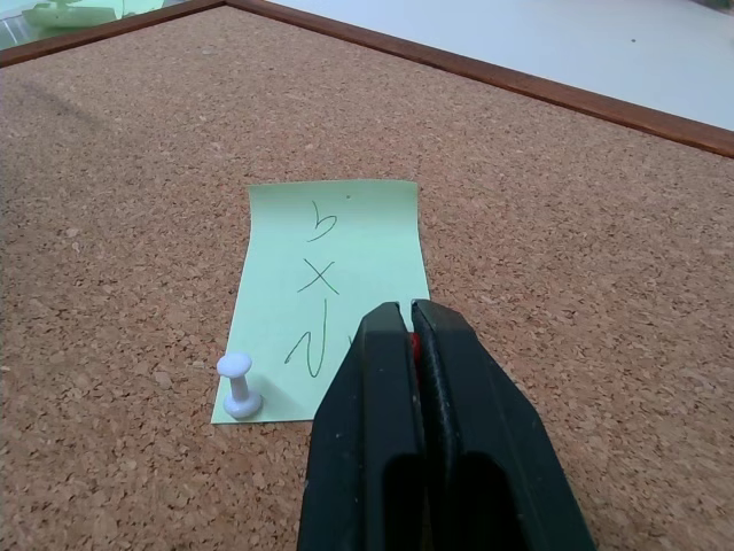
The distance from the camera to the green note seen at x=330, y=293 comes out to 11.9 cm.
The camera's distance to point x=174, y=108 is greater than its distance to the white pin seen at x=239, y=385 by 10.5 cm.
The photo places point x=491, y=132 at a depth of 17.8 cm.
